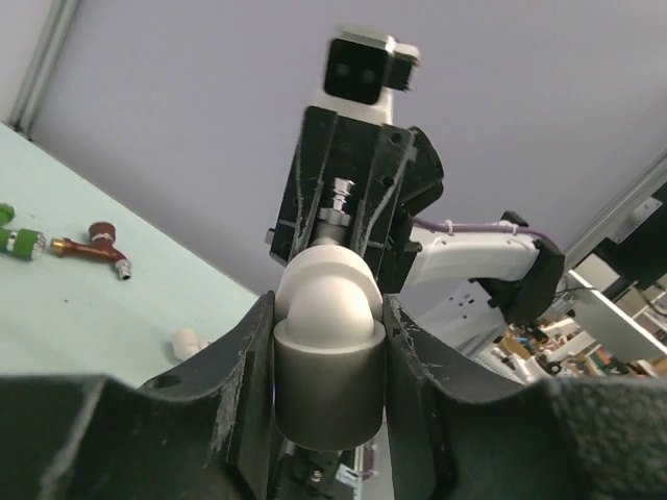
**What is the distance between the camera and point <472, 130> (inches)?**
29.3

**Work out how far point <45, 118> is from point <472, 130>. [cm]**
83.3

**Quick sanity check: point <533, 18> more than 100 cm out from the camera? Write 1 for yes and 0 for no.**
0

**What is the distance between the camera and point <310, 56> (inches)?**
28.4

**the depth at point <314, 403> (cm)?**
11.8

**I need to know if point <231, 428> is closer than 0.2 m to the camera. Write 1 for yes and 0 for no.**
1

